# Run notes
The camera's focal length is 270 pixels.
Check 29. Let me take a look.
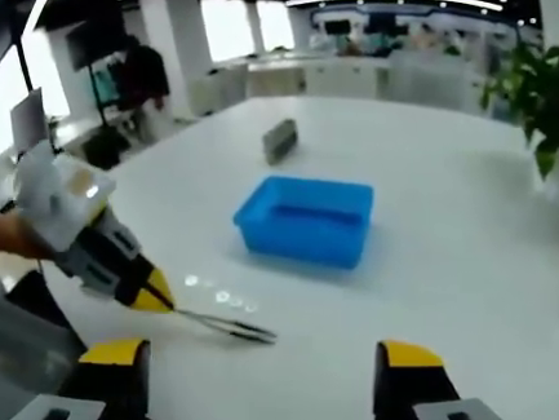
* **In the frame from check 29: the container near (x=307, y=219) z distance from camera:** 0.417m.
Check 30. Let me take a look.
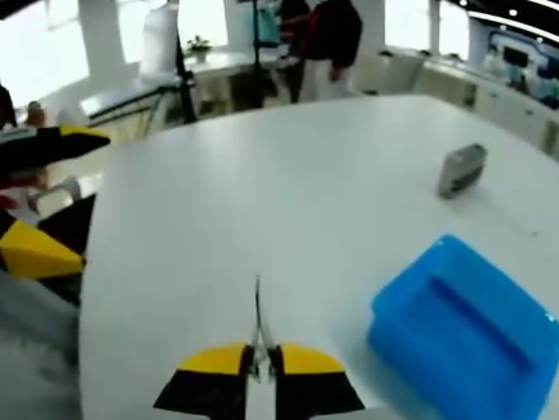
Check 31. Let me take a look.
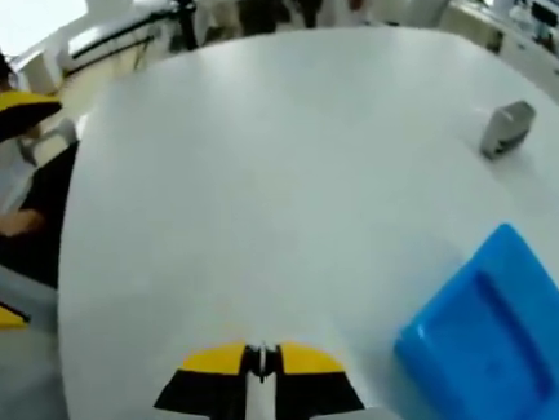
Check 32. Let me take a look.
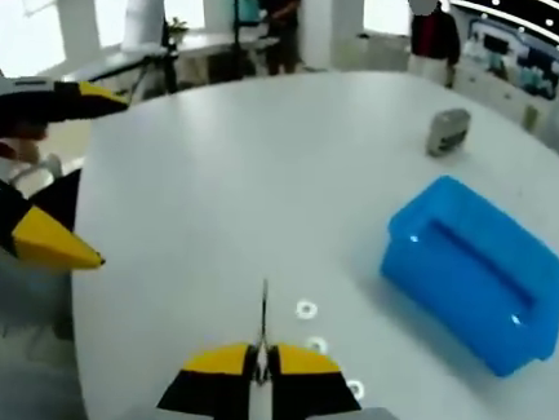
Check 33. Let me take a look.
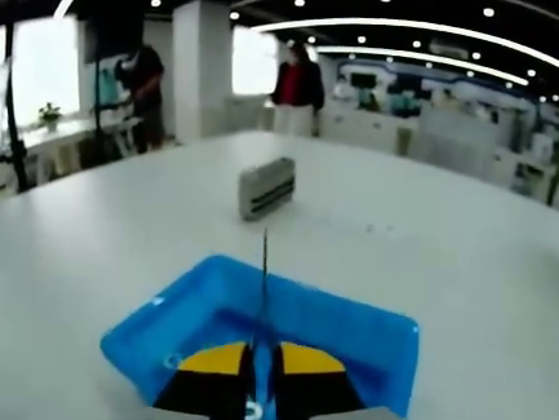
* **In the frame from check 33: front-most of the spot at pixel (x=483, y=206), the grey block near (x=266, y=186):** The grey block near (x=266, y=186).
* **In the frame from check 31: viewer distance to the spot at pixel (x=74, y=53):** 0.382m.
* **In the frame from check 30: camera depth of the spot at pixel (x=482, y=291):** 0.198m.
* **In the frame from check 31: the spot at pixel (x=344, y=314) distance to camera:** 0.178m.
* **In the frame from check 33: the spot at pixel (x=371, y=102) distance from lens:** 4.956m.
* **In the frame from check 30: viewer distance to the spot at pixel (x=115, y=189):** 0.417m.
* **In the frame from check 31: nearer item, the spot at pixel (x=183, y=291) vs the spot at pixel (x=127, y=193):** The spot at pixel (x=183, y=291).
